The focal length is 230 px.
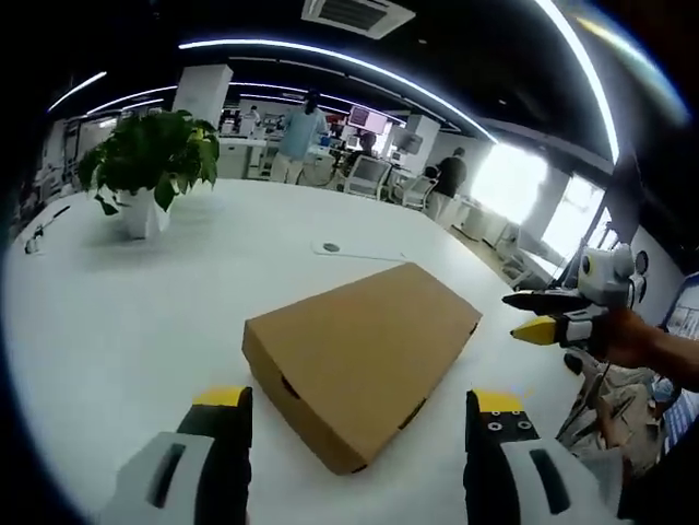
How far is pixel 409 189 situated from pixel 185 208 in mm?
2798

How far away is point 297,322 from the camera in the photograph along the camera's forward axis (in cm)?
20.6

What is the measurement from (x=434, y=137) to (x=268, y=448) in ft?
20.364

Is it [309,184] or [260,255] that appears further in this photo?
[309,184]

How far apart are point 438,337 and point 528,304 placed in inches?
5.93

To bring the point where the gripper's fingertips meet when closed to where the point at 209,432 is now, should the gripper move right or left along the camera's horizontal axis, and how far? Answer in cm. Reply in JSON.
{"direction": "left", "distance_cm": 5.2}

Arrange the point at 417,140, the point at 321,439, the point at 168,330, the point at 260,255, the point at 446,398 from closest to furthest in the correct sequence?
1. the point at 321,439
2. the point at 168,330
3. the point at 446,398
4. the point at 260,255
5. the point at 417,140

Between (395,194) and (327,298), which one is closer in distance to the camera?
(327,298)

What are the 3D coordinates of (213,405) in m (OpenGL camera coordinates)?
(-0.060, -0.049, -0.070)

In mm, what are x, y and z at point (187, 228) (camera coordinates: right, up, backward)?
(-415, 135, -428)

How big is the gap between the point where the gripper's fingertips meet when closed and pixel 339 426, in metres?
0.051

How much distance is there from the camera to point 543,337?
0.599 ft

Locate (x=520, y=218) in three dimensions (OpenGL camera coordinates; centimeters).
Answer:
(307.2, 125.9, -349.8)

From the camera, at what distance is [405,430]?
234mm

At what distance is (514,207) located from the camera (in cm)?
356.9

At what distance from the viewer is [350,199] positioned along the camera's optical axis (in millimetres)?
975

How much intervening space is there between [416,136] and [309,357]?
379.0 cm

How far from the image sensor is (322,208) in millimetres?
769

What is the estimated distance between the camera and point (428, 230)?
3.159 feet

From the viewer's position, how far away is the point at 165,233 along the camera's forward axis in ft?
1.256

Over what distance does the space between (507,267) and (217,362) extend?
8.616 ft

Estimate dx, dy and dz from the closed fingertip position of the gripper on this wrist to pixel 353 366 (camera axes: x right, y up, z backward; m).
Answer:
(-0.003, -0.019, -0.061)

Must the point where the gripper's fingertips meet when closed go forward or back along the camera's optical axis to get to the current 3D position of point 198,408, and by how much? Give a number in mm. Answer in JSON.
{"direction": "back", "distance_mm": 59}

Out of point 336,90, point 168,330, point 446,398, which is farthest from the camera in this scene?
point 336,90

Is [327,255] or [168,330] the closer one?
[168,330]

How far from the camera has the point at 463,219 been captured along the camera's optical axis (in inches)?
165.39

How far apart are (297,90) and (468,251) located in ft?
20.572
